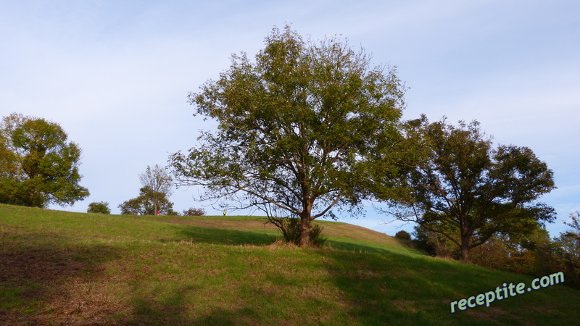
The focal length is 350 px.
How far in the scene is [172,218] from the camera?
5291cm

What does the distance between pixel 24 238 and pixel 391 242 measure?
167 ft

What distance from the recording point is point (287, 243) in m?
20.5

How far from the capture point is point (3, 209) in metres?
32.0

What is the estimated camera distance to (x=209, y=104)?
69.4 feet

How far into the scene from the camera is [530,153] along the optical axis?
2731 centimetres

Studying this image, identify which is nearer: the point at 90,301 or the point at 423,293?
the point at 90,301

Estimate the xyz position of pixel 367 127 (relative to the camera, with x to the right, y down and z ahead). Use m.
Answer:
(4.44, -2.00, 19.69)

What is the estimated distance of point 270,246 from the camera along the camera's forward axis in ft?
64.0

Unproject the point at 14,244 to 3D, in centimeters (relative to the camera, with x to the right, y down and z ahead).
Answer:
(-1307, 388, 1642)

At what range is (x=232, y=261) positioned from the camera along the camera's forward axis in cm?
1580

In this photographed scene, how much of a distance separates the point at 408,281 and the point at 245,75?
579 inches

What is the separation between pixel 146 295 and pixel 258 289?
3992 mm

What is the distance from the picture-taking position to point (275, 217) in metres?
21.8

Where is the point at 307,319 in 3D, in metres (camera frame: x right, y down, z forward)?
(0.57, 5.20, 11.51)

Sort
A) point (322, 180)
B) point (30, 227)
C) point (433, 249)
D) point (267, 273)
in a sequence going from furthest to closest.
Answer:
point (433, 249), point (30, 227), point (322, 180), point (267, 273)

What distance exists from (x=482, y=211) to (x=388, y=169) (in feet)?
46.8

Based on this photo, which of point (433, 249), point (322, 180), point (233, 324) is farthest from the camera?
point (433, 249)

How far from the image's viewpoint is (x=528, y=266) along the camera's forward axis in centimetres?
2567

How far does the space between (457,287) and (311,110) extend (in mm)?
11613

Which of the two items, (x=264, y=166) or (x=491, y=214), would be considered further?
(x=491, y=214)

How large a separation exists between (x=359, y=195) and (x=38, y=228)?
23345mm
